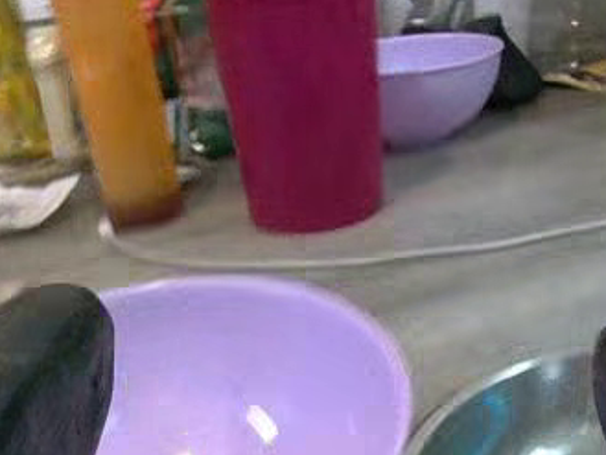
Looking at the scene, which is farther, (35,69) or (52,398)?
(35,69)

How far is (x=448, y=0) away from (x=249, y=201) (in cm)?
30.1

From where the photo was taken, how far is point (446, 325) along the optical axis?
0.314 m

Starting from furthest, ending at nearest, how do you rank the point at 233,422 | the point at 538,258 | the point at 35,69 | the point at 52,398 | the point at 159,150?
the point at 35,69
the point at 159,150
the point at 538,258
the point at 233,422
the point at 52,398

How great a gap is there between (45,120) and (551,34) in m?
0.439

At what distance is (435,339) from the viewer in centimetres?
30.4

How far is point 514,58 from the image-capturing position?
1.990 feet

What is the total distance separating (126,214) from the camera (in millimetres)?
459

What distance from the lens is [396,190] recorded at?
0.471 meters

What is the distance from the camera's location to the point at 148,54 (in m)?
0.442

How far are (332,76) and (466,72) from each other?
0.144 meters

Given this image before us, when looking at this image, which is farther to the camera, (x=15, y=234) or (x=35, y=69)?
(x=35, y=69)

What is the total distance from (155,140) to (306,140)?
0.101 m

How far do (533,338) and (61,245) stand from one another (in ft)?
0.952

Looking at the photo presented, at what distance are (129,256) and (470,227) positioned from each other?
0.629 ft

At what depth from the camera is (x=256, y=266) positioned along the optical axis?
1.293 ft

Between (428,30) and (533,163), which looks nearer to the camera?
(533,163)

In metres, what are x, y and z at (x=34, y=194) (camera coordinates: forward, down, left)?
(0.527, -0.023, 0.189)

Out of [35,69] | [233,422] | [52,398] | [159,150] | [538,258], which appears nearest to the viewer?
[52,398]

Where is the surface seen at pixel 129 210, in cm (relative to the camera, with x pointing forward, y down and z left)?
(45.8, -1.0, 10.6)

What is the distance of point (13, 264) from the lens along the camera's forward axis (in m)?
0.439

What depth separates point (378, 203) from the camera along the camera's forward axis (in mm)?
442

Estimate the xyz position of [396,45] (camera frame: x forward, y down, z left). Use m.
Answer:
(0.600, -0.144, -0.074)
